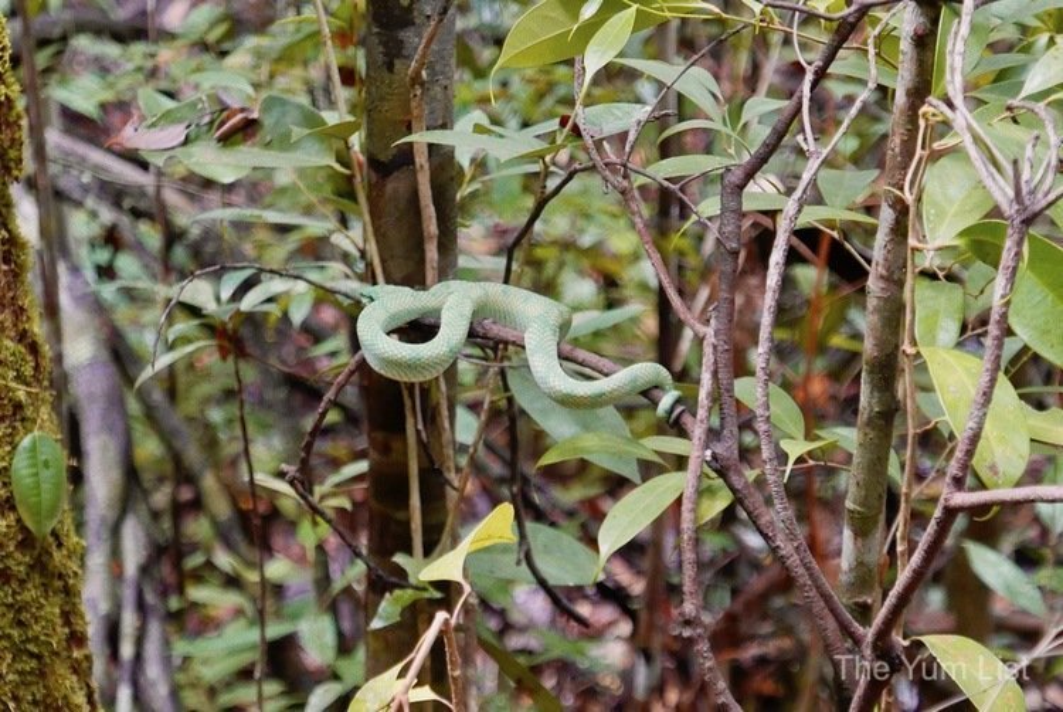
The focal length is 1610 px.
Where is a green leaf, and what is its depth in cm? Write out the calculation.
Pixel: (781, 203)
Edges: (702, 202), (876, 221)
Size in the image = √((876 − 702)² + (221 − 202)²) = 175 px
True size ≈ 9.8 cm
Depth = focal length × true size ÷ size in the image = 1610 × 9.8 ÷ 175 = 90.2 cm
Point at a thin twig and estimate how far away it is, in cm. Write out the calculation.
Pixel: (768, 346)
Edges: (811, 74), (832, 653)
Size in the image = √((832 − 811)² + (653 − 74)²) = 579 px
True size ≈ 28.3 cm
Depth = focal length × true size ÷ size in the image = 1610 × 28.3 ÷ 579 = 78.7 cm
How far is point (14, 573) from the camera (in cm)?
93.4
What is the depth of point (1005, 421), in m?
0.757
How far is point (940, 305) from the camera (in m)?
0.832
